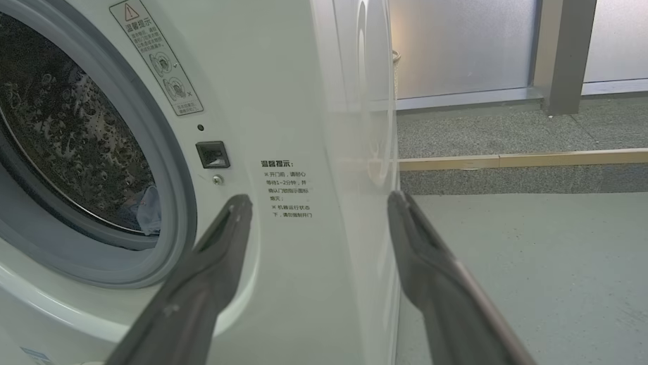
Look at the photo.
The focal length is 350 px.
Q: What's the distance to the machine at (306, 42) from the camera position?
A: 19.1 centimetres
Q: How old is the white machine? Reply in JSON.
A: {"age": null, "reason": "can't tell from the photo"}
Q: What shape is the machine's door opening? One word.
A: Round
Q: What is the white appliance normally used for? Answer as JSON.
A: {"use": "washing clothes"}
